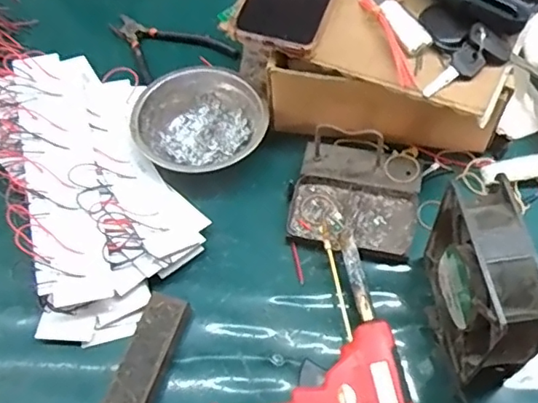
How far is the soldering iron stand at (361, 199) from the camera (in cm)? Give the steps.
Opposite edges: (292, 190), (417, 219)
Physical size ~ 11.5 cm
Size in pixels = sqrt((417 - 292)**2 + (219 - 190)**2) = 128 px
Focal length ~ 560 px
Distance from the camera = focal length * physical size / size in pixels = 560 * 11.5 / 128 = 50.3 cm
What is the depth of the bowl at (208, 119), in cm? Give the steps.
Opposite edges: (130, 119), (270, 119)
Physical size ~ 13.7 cm
Size in pixels = 270 - 130 = 140 px
Distance from the camera = focal length * physical size / size in pixels = 560 * 13.7 / 140 = 54.8 cm
